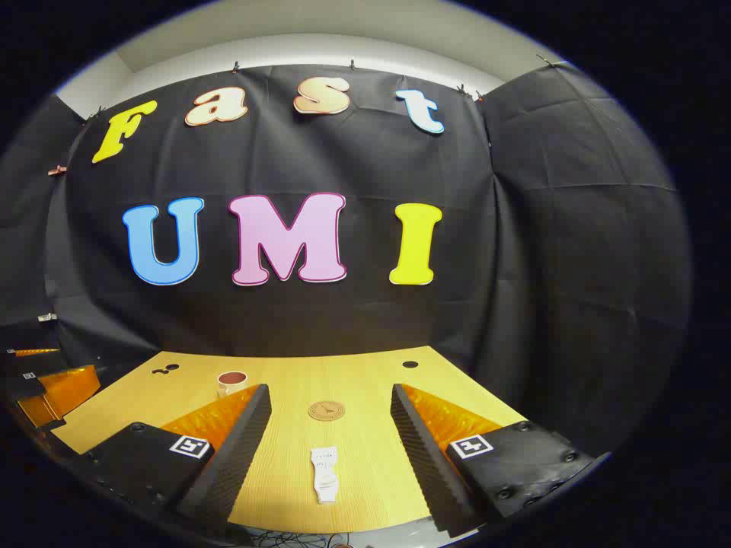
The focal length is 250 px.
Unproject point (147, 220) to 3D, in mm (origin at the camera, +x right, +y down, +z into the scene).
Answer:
(-680, -206, 533)

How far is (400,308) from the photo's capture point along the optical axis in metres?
0.849

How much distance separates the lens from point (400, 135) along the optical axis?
2.443ft

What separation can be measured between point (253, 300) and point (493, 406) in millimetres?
767

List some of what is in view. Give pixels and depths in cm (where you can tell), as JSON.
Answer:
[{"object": "white toothpaste tube", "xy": [325, 475]}, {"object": "round brown coaster", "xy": [327, 411], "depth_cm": 49.7}, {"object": "cup", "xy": [231, 382], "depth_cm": 47.0}]

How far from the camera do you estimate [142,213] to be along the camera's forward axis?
0.521 metres

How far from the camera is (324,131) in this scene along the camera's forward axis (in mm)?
669

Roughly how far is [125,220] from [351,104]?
906 mm

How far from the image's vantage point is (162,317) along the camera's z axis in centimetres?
63.3

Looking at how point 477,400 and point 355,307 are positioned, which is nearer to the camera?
point 477,400

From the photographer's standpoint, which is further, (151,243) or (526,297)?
(526,297)

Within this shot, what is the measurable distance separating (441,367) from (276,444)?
1.803 ft

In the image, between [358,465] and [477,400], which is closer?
[358,465]

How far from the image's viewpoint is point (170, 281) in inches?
23.67

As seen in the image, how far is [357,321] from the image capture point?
32.28 inches

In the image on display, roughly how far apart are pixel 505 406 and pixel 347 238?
70.3 cm

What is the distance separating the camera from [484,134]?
2.713 ft

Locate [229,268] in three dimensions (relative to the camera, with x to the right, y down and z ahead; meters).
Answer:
(-0.411, -0.022, 0.668)
